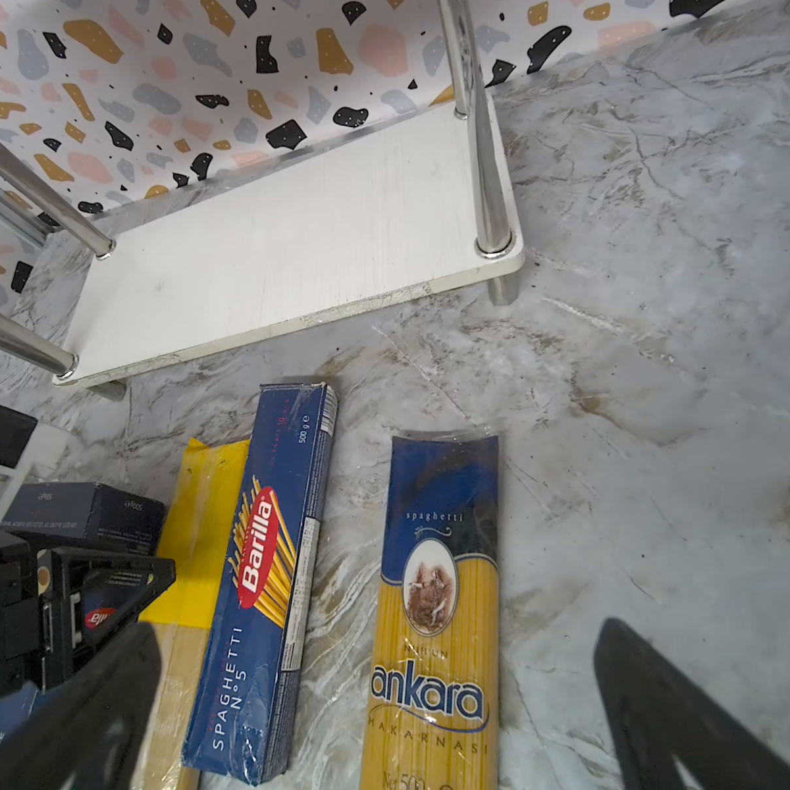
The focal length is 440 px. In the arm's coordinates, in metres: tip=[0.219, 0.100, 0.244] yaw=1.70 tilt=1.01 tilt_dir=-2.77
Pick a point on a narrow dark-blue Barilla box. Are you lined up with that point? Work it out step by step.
Narrow dark-blue Barilla box: pixel (249, 681)
Where the gripper would land if lowered straight down: (509, 652)
Gap right in the picture ~ -0.167 m
Gap up in the picture ~ -0.017 m
Picture right, in the arm's axes = (cos(yaw), sin(yaw)) = (cos(1.70), sin(1.70)) = (-0.129, 0.992)
Picture up, in the arm's axes = (-sin(yaw), cos(yaw)) = (-0.992, -0.129)
Move = gap right * picture right + gap up * picture up = -0.167 * (-0.129, 0.992) + (-0.017) * (-0.992, -0.129) = (0.038, -0.163) m
New position = tip + move = (0.219, 0.100) + (0.038, -0.163) = (0.257, -0.063) m
Distance to move = sqrt(0.038**2 + (-0.163)**2) = 0.167 m
Lined up (within 0.02 m)? 0.167 >= 0.02, so no
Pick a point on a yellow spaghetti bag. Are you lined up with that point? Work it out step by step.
Yellow spaghetti bag: pixel (429, 747)
Where the gripper would land if lowered straight down: (509, 652)
Gap right in the picture ~ -0.048 m
Gap up in the picture ~ -0.045 m
Picture right, in the arm's axes = (cos(yaw), sin(yaw)) = (cos(1.70), sin(1.70)) = (-0.129, 0.992)
Picture up, in the arm's axes = (-sin(yaw), cos(yaw)) = (-0.992, -0.129)
Move = gap right * picture right + gap up * picture up = -0.048 * (-0.129, 0.992) + (-0.045) * (-0.992, -0.129) = (0.051, -0.042) m
New position = tip + move = (0.219, 0.100) + (0.051, -0.042) = (0.270, 0.058) m
Distance to move = sqrt(0.051**2 + (-0.042)**2) = 0.066 m
Lined up (within 0.02 m)? 0.066 >= 0.02, so no
